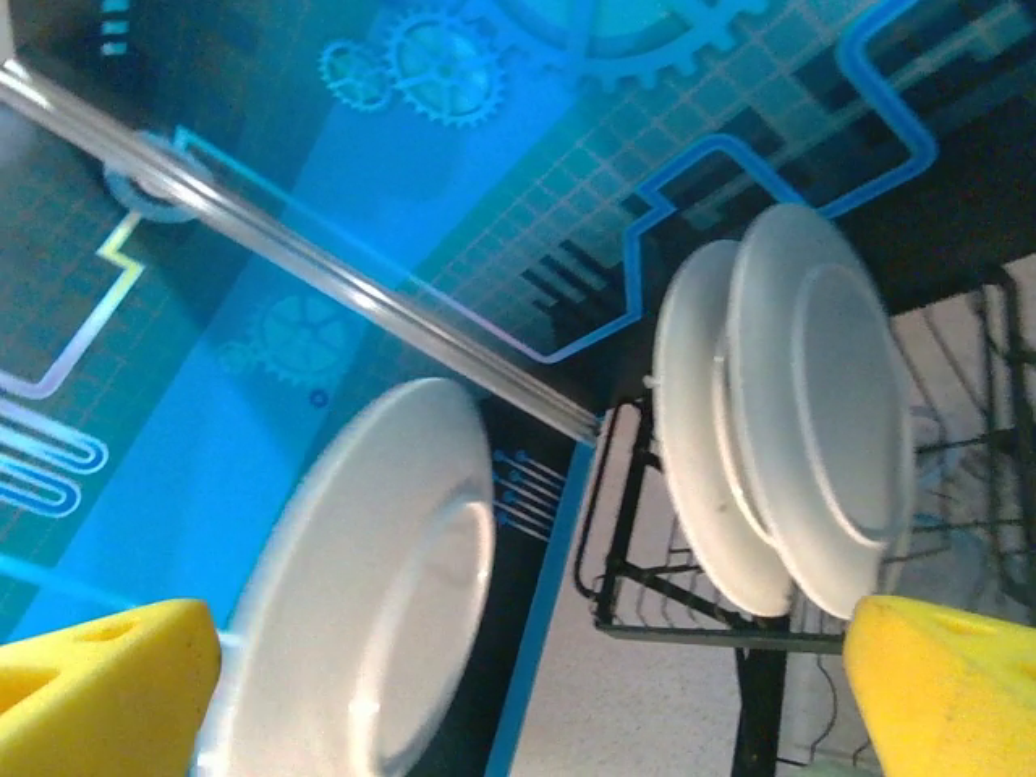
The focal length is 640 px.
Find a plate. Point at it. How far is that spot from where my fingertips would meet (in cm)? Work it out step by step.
Where the fingertips would meet: at (529, 630), depth ≈ 9.3 cm
Plate: at (742, 565), depth ≈ 29.4 cm
Forward = object depth − fingertip depth = 29.4 − 9.3 = 20.1 cm
Right of the fingertips ≈ 10.2 cm
Down from the fingertips ≈ 4.5 cm
Distance = √(forward² + right² + down²) = √(20.1² + 10.2² + 4.5²) = 23.0 cm
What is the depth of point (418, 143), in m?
0.701
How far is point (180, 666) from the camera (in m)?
0.085
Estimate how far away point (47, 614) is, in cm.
67.2
